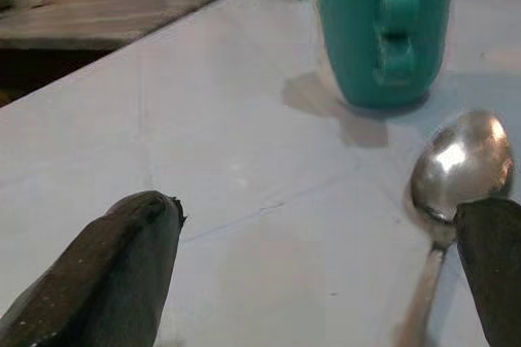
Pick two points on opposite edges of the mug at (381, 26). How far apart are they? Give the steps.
Real size ≈ 6.5 cm
Endpoints: (320, 26), (446, 26)
Size in pixels = 446 − 320 = 126 px
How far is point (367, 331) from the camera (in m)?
0.131
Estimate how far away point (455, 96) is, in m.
0.256
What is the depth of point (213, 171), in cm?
21.6
